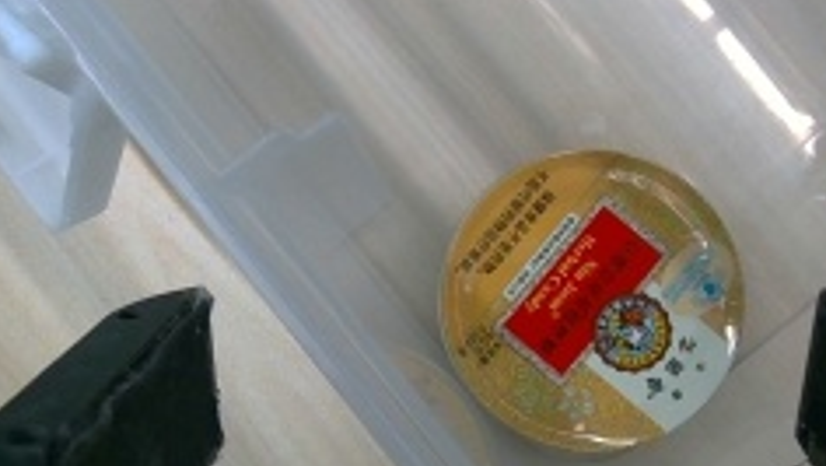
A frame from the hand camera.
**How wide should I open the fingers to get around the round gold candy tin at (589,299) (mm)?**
About 67mm.

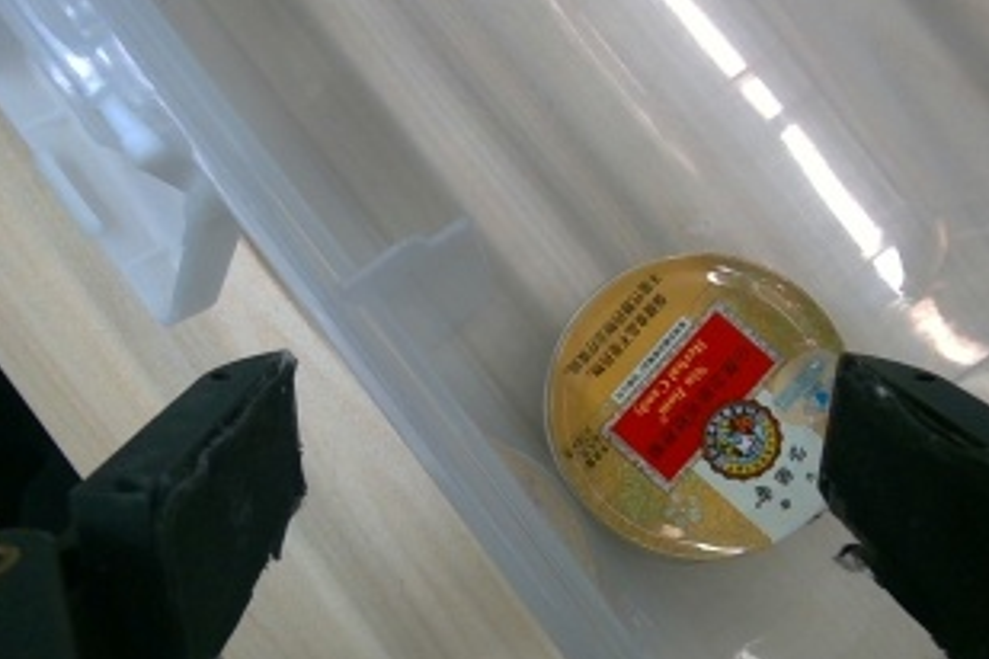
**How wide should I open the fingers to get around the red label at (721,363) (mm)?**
About 14mm.

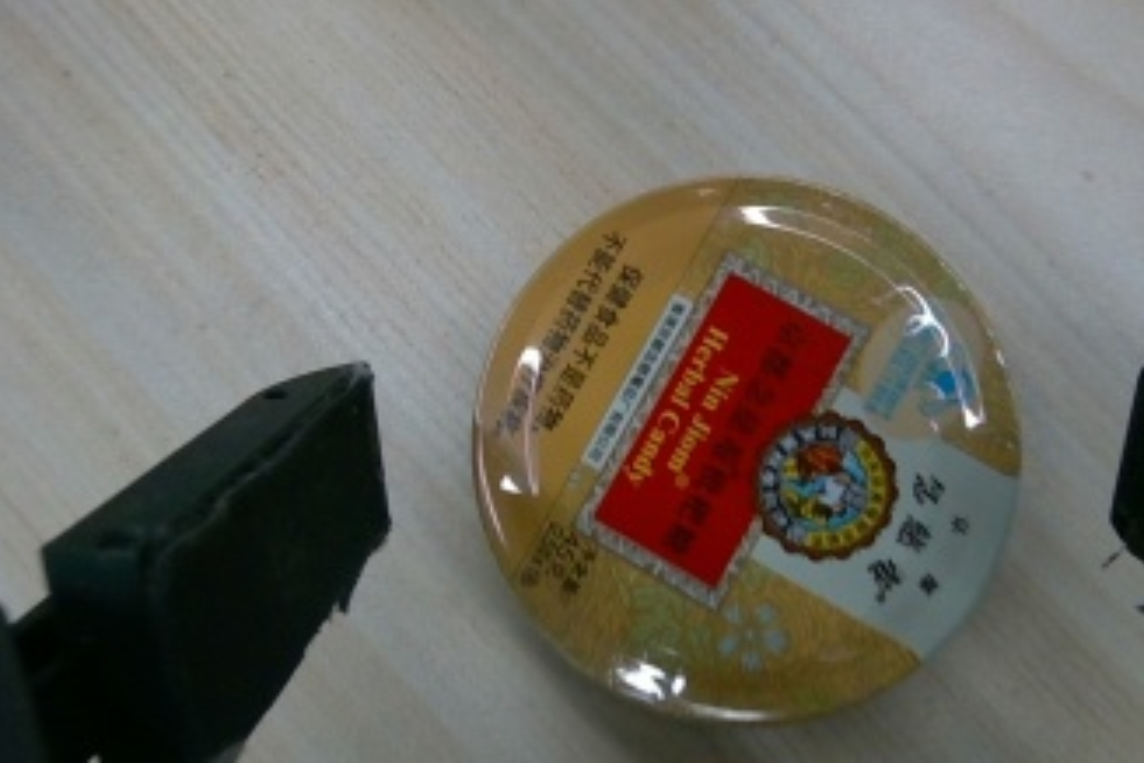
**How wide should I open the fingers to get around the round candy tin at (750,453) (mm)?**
About 72mm.

